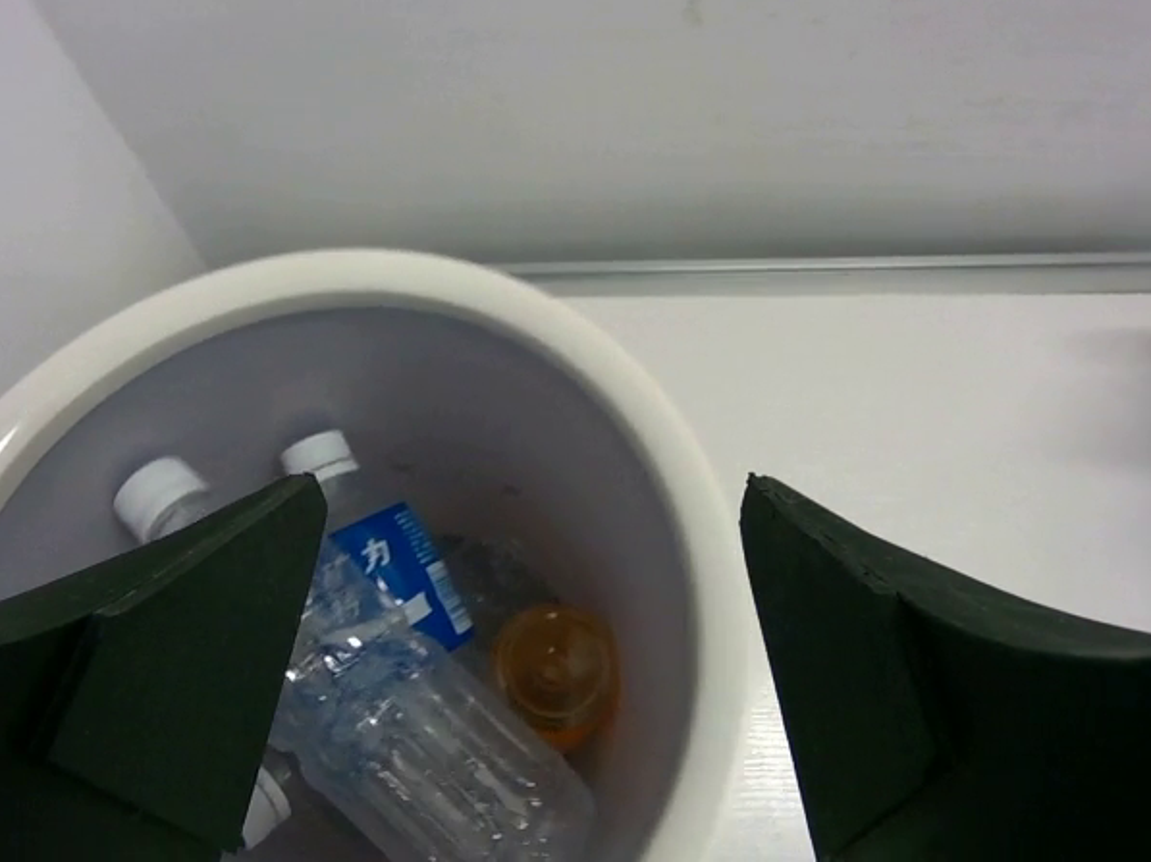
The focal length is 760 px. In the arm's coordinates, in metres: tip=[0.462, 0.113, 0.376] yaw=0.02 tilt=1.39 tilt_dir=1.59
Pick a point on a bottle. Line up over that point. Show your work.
Bottle: pixel (390, 727)
Going straight down, the gripper lands at: (540, 687)
Offset right in the picture: about -0.051 m
Offset up in the picture: about -0.028 m
Picture right, in the arm's axes = (cos(yaw), sin(yaw)) = (cos(0.02), sin(0.02)) = (1.000, 0.020)
Picture up, in the arm's axes = (-sin(yaw), cos(yaw)) = (-0.020, 1.000)
Move = offset right * picture right + offset up * picture up = -0.051 * (1.000, 0.020) + (-0.028) * (-0.020, 1.000) = (-0.050, -0.029) m
New position = tip + move = (0.462, 0.113) + (-0.050, -0.029) = (0.412, 0.084) m
Distance to move = sqrt((-0.050)^2 + (-0.029)^2) = 0.058 m
Already lined up (within 0.02 m)? 0.058 >= 0.02, so no
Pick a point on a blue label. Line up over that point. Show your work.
Blue label: pixel (390, 548)
Going straight down, the gripper lands at: (540, 687)
Offset right in the picture: about -0.063 m
Offset up in the picture: about 0.045 m
Picture right, in the arm's axes = (cos(yaw), sin(yaw)) = (cos(0.02), sin(0.02)) = (1.000, 0.020)
Picture up, in the arm's axes = (-sin(yaw), cos(yaw)) = (-0.020, 1.000)
Move = offset right * picture right + offset up * picture up = -0.063 * (1.000, 0.020) + 0.045 * (-0.020, 1.000) = (-0.064, 0.044) m
New position = tip + move = (0.462, 0.113) + (-0.064, 0.044) = (0.398, 0.157) m
Distance to move = sqrt((-0.064)^2 + 0.044^2) = 0.078 m
Already lined up (within 0.02 m)? 0.078 >= 0.02, so no
